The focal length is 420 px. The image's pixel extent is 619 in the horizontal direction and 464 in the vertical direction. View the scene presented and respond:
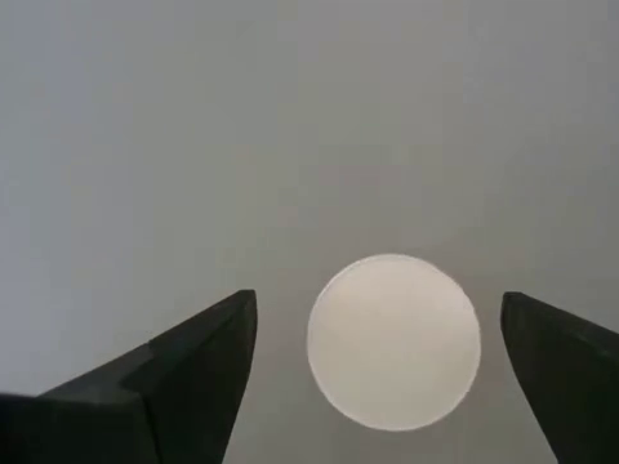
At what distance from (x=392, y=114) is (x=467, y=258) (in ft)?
0.23

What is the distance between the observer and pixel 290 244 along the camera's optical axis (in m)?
0.18

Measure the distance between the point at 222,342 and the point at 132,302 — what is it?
116 millimetres

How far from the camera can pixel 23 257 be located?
19.3 centimetres

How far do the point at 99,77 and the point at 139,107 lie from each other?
0.079 ft

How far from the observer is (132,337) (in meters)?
0.18

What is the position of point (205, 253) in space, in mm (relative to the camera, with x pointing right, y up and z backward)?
(-44, -9, -183)

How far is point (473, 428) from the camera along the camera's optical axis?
0.16 meters

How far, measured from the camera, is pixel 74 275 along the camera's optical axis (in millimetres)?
189

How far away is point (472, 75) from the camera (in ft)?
0.57

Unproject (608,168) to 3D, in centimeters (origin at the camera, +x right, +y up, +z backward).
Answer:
(12.4, 2.7, -16.2)

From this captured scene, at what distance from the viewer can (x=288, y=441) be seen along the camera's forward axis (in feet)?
0.56

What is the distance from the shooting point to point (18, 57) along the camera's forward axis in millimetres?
203

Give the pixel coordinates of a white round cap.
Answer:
[393,340]

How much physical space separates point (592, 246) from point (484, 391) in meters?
0.07
